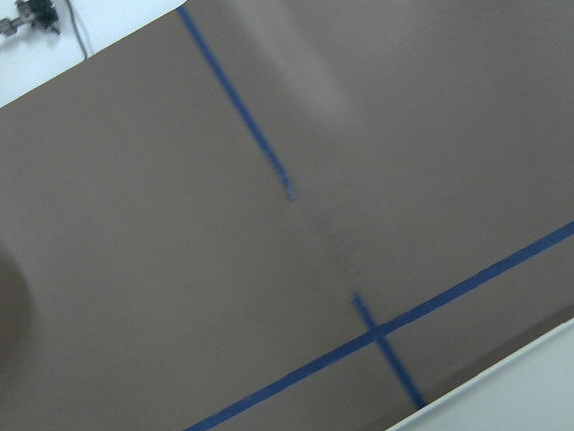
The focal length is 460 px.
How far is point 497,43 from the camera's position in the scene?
1.472 feet

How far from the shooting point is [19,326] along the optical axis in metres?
0.46

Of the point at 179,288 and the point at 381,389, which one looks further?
the point at 179,288

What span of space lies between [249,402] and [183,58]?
0.35 metres

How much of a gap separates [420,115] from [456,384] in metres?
0.24

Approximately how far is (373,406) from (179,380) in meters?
0.17

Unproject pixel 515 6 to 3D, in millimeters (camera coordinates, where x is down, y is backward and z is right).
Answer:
(-205, -454, 224)

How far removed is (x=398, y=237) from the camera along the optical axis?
42.3cm

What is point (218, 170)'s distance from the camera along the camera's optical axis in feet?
1.52

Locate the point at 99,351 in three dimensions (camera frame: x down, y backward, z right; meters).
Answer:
(0.130, -0.440, -0.178)

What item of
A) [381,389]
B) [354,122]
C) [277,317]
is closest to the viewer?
[381,389]

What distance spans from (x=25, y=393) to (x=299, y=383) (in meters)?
0.27

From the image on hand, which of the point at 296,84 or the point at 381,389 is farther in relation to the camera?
the point at 296,84

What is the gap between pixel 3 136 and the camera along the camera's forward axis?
50.7cm

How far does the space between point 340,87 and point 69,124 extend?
292 millimetres

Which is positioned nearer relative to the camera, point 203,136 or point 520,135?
point 520,135

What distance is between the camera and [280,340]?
419mm

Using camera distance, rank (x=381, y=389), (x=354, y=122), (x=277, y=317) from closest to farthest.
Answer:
(x=381, y=389)
(x=277, y=317)
(x=354, y=122)

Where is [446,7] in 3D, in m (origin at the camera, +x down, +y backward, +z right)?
(-0.208, -0.464, 0.159)

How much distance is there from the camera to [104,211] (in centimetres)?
47.0

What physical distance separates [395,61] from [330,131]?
0.10 metres

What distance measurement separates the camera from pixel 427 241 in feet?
1.37

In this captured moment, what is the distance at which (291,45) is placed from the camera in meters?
0.48
